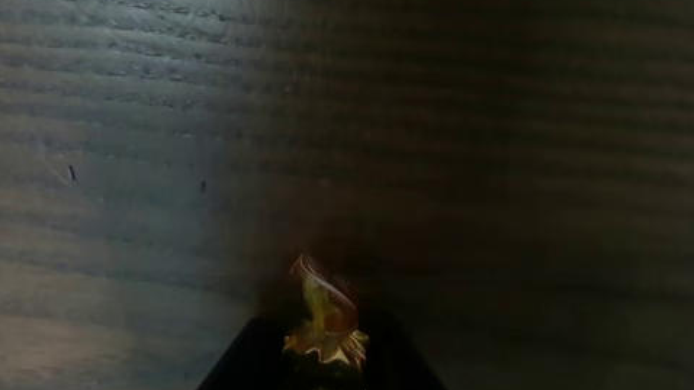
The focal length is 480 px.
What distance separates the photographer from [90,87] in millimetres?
78

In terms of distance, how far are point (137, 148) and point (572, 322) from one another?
9.1 centimetres

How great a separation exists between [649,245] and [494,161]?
35mm

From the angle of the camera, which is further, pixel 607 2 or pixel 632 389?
pixel 632 389

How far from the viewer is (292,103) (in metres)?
0.080

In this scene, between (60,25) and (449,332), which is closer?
(60,25)

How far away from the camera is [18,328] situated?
9.7 cm

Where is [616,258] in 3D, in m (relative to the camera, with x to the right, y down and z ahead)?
(0.051, 0.012, 0.093)

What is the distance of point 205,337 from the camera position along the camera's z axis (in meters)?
0.098

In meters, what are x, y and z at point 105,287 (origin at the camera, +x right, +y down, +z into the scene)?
(-0.048, 0.018, 0.094)

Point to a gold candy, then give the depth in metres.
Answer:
[318,315], 0.086 metres

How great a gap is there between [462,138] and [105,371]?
0.088 meters

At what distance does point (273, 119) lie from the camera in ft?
0.267

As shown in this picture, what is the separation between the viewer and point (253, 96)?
8.0 cm

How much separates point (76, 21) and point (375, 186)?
57 mm

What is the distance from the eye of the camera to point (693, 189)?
8.7cm

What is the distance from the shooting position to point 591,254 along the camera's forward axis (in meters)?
0.092

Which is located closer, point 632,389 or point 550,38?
point 550,38
